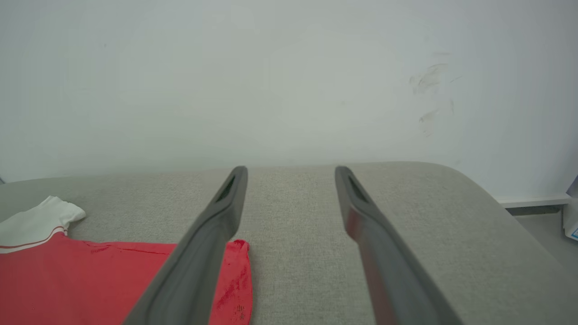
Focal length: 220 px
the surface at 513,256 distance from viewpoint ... 23.7 cm
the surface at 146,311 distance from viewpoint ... 5.0 cm
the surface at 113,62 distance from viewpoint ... 50.7 cm
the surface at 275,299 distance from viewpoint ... 21.1 cm
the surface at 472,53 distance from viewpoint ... 46.1 cm
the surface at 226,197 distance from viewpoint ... 8.6 cm
